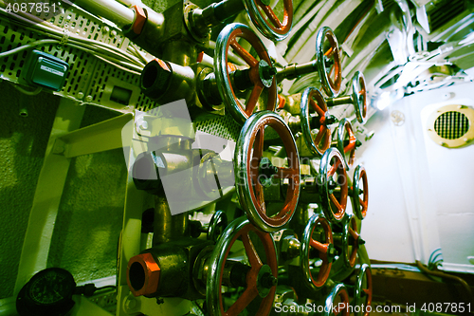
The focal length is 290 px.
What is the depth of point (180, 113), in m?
0.57
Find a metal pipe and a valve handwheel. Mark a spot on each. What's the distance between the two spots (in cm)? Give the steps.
Metal pipe: pixel (168, 223), depth ≈ 54.4 cm
Valve handwheel: pixel (264, 171), depth ≈ 47.0 cm
Offset in the image plane ≈ 20.4 cm
Depth offset = 54.4 - 47.0 = 7.4 cm
Straight-line distance = sqrt(offset in the image plane^2 + depth offset^2) = sqrt(20.4^2 + 7.4^2) = 21.7 cm
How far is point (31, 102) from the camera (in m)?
0.65
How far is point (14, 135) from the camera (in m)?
0.63
